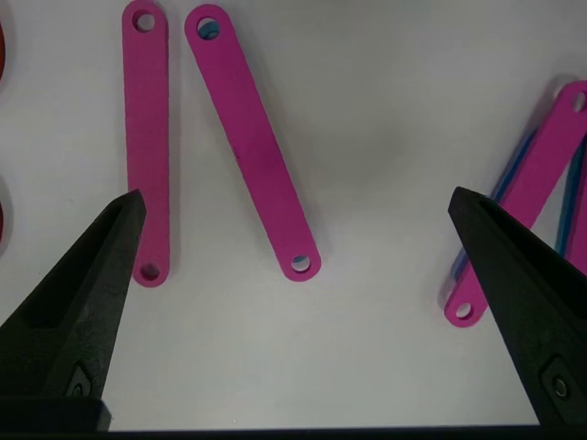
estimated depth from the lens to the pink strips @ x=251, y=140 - 17.6 centimetres
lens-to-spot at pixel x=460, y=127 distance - 19.4 centimetres
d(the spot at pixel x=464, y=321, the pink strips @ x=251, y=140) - 14.3 centimetres
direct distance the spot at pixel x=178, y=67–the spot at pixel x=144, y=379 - 16.2 centimetres
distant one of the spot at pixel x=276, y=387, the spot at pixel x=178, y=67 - The spot at pixel x=276, y=387
